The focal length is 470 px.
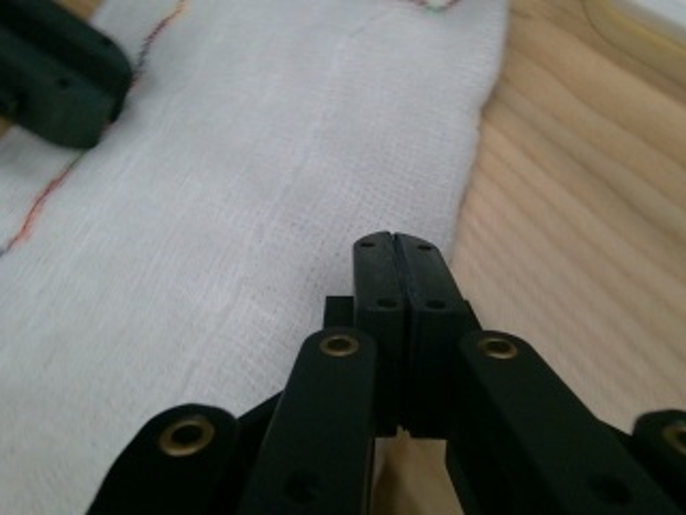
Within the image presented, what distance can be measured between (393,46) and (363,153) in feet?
0.161

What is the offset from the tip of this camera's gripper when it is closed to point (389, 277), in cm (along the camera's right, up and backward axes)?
(-0.3, 0.3, 3.0)

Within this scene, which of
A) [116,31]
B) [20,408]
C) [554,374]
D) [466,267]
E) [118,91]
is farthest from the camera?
[116,31]

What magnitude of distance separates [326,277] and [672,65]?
12.6 cm

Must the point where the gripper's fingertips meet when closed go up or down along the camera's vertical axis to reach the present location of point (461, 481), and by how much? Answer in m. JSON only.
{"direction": "down", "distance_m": 0.027}

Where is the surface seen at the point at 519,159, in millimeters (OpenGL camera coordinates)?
(50, 28, -131)

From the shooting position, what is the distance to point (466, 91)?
0.456 feet

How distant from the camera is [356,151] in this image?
123 millimetres

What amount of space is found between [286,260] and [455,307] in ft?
0.145

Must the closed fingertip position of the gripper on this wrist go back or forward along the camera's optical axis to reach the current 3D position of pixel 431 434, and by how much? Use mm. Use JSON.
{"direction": "back", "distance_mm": 36}

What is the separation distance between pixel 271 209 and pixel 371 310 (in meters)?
0.049

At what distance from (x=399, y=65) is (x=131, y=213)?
9.1cm

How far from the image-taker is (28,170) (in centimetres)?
14.2

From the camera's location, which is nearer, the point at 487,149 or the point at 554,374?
the point at 554,374

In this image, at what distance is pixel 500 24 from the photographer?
0.148 metres

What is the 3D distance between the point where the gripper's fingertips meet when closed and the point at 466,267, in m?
0.021

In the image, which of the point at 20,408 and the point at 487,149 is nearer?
the point at 20,408

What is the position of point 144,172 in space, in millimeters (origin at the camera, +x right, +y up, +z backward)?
(-58, 25, -137)

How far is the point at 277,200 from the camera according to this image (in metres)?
0.113

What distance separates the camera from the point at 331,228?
0.106 meters

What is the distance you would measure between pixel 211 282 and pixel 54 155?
7.1cm

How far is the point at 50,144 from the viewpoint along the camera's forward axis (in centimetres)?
14.5

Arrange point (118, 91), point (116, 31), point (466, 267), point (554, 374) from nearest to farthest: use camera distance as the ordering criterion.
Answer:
point (554, 374) → point (466, 267) → point (118, 91) → point (116, 31)

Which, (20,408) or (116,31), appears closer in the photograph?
(20,408)

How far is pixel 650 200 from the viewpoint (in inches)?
4.77

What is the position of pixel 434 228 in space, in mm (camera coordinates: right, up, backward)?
(23, 7, -115)

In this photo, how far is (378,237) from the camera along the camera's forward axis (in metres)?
0.097
